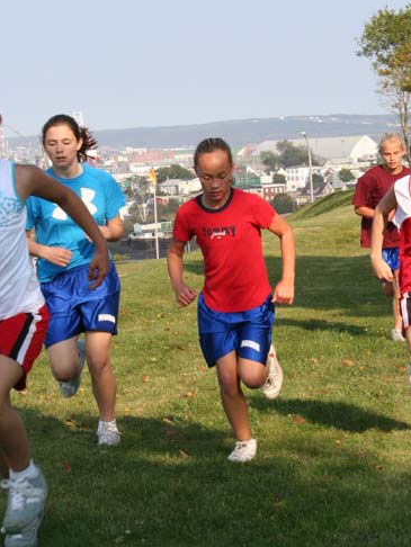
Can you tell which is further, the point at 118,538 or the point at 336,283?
the point at 336,283

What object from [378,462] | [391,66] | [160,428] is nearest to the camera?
[378,462]

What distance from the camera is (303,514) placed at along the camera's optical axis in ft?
22.2

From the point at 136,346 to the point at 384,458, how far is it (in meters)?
7.34

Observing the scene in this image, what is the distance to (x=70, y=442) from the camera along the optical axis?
915cm

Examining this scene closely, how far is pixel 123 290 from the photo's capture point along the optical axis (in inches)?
899

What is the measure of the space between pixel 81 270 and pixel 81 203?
222cm

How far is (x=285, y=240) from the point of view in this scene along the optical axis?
320 inches

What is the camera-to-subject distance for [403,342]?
1352 centimetres

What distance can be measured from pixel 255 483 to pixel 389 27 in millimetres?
64727

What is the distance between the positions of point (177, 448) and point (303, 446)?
931mm

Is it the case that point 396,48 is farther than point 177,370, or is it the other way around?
point 396,48

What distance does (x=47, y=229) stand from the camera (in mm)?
8701

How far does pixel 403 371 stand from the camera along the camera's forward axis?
37.9 ft

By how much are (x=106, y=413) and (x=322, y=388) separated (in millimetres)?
2561

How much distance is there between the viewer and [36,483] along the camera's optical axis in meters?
6.35

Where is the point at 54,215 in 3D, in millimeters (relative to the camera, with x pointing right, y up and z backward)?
(-1078, 414, -8652)

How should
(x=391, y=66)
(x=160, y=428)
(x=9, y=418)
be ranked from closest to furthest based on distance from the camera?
(x=9, y=418) → (x=160, y=428) → (x=391, y=66)

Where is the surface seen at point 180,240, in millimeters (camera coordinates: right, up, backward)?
(-170, 229, -8300)

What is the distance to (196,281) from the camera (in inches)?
940

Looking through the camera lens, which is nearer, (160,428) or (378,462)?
(378,462)

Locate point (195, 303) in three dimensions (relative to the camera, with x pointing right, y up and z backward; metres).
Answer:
(-0.17, -0.50, -20.33)

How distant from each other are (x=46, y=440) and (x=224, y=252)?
2.31 metres
